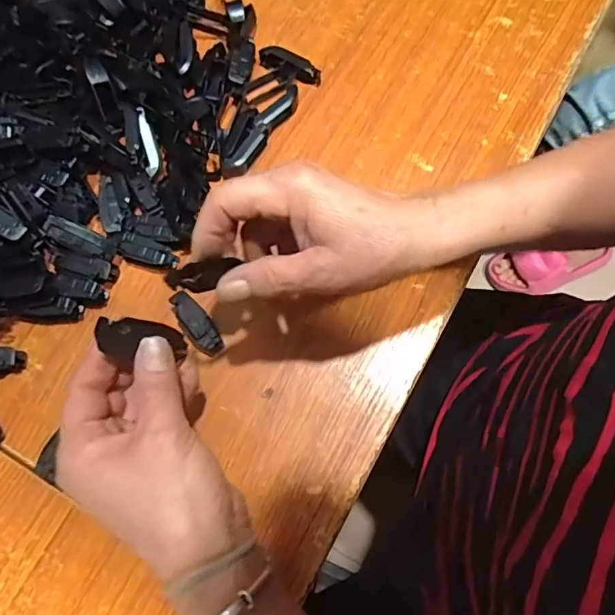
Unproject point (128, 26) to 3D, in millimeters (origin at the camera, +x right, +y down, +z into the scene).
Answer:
(-147, -231, 424)

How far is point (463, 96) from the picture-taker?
1.351 feet

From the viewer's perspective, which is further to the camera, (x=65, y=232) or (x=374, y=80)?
(x=374, y=80)

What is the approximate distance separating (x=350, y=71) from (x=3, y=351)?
0.34 metres

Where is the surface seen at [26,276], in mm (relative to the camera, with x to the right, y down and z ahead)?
(-194, -22, 358)

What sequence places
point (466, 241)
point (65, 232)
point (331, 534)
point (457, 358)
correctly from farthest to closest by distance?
point (457, 358)
point (65, 232)
point (331, 534)
point (466, 241)

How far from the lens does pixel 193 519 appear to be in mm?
242

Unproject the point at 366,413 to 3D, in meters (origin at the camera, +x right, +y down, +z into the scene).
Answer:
(0.041, 0.073, 0.348)

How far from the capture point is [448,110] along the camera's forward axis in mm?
411

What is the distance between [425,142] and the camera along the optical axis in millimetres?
403

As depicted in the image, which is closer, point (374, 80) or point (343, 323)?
point (343, 323)

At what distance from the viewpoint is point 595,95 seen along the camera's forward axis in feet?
1.99

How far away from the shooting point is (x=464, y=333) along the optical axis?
0.48m

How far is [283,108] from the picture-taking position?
409mm

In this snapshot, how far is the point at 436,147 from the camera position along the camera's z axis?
40.1cm

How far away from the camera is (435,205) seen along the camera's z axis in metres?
0.28

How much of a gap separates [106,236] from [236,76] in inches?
6.59

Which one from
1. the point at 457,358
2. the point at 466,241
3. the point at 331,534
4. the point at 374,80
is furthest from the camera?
the point at 457,358

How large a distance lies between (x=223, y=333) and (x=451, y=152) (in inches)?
8.91

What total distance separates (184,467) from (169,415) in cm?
2.9

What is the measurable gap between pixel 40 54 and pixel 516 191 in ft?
1.24

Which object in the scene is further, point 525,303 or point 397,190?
point 525,303

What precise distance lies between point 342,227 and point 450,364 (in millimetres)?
269
